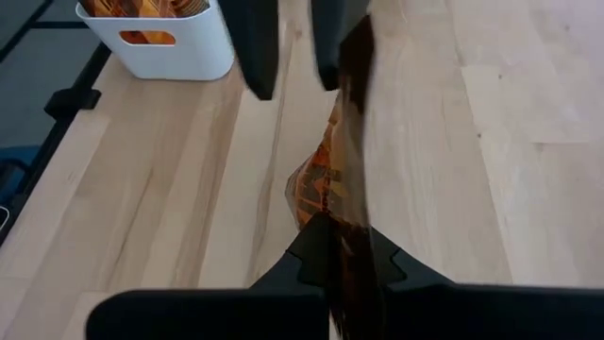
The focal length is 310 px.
[request] what is distance of the surface at (50, 257) to the camera
Tell me briefly.
[reply] In this image, the depth of the surface at (50, 257) is roughly 10.0 in.
[request] what is distance of the surface at (282, 269) to the camera
Tell me briefly.
[reply] In this image, the depth of the surface at (282, 269) is roughly 2.6 in.
[request] what is distance of the surface at (423, 161) to the camera
Tell me briefly.
[reply] In this image, the depth of the surface at (423, 161) is roughly 10.8 in.
[request] what is distance of the surface at (523, 175) to the camera
Tell me briefly.
[reply] In this image, the depth of the surface at (523, 175) is roughly 10.3 in.
[request] what is distance of the surface at (488, 256) to the camera
Tell me briefly.
[reply] In this image, the depth of the surface at (488, 256) is roughly 9.1 in.
[request] what is distance of the surface at (122, 285) to the camera
Tell me briefly.
[reply] In this image, the depth of the surface at (122, 285) is roughly 9.4 in.
